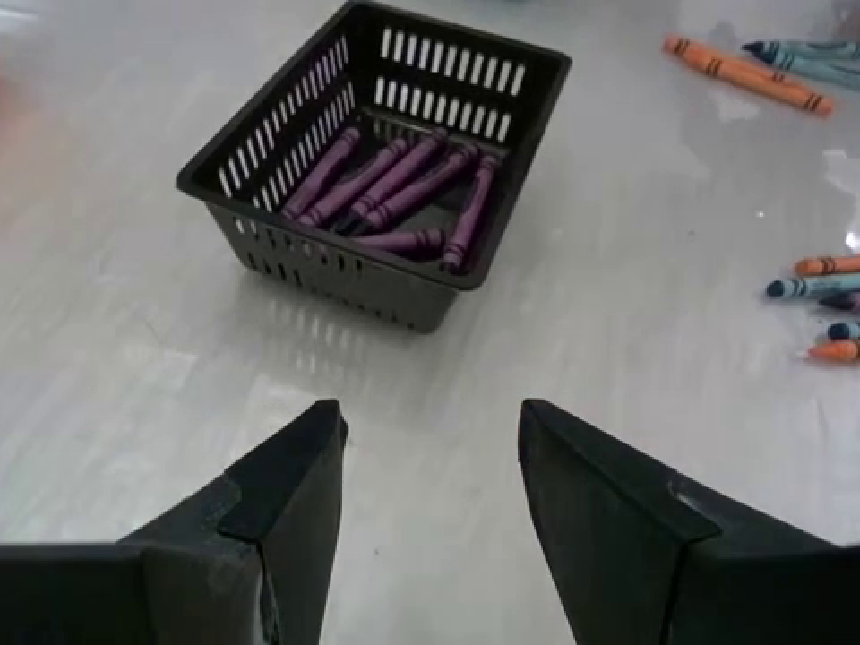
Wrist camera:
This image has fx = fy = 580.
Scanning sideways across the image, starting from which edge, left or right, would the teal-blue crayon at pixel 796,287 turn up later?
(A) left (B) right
A
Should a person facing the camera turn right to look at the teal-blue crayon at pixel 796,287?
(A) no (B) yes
A
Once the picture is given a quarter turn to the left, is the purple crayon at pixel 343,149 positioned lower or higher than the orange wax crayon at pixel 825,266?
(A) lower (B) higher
A
